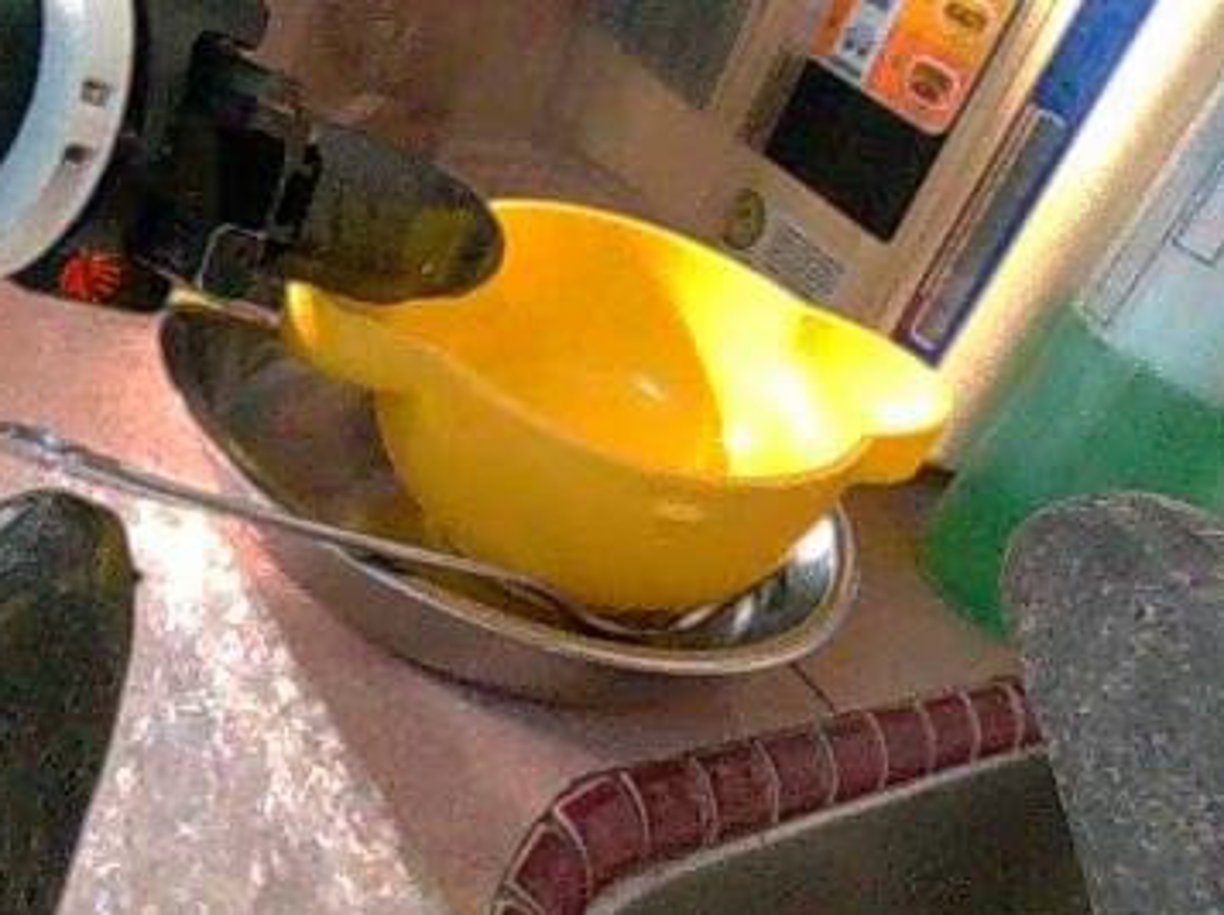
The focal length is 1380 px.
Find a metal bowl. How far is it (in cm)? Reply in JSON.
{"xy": [296, 443], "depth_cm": 31.5}
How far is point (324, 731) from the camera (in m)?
0.219
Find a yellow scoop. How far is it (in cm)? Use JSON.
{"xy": [701, 409], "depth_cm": 32.6}
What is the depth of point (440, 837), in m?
0.233
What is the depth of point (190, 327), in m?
0.286
